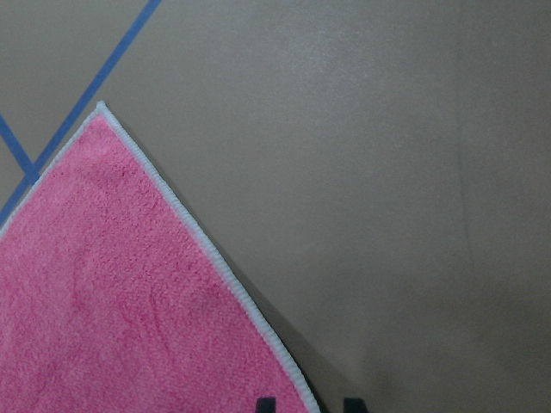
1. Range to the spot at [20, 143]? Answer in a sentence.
The camera sees the spot at [20, 143] at a depth of 11.8in.
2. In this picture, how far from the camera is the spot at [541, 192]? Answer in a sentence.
The estimated depth of the spot at [541, 192] from the camera is 5.8in.
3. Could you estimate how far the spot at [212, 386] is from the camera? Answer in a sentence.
The picture puts the spot at [212, 386] at a depth of 7.3in.
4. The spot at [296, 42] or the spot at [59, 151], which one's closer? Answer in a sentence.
Checking the spot at [59, 151] against the spot at [296, 42], the one with less depth is the spot at [296, 42].
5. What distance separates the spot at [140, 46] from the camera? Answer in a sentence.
The distance from the camera to the spot at [140, 46] is 10.3in.
